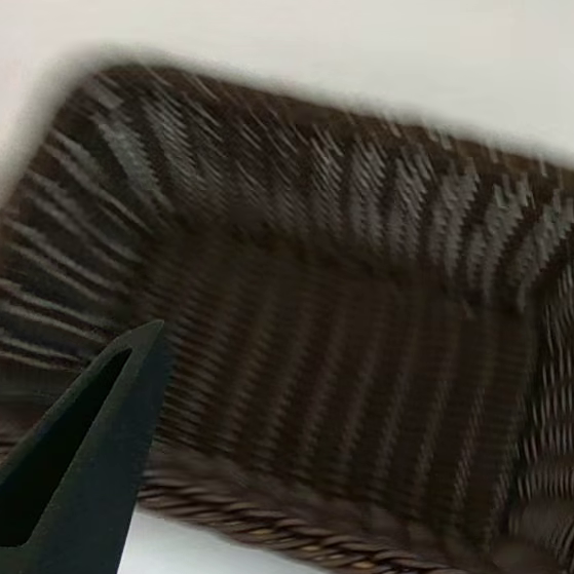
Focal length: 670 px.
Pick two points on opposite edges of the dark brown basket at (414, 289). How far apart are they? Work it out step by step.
True span ≈ 18.9 cm
Opposite edges: (260, 545), (388, 121)
Span in the image = √((388 - 260)² + (545 - 121)²) = 443 px
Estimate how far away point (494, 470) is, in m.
0.334
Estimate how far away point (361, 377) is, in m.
0.346
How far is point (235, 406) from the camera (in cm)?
34.3
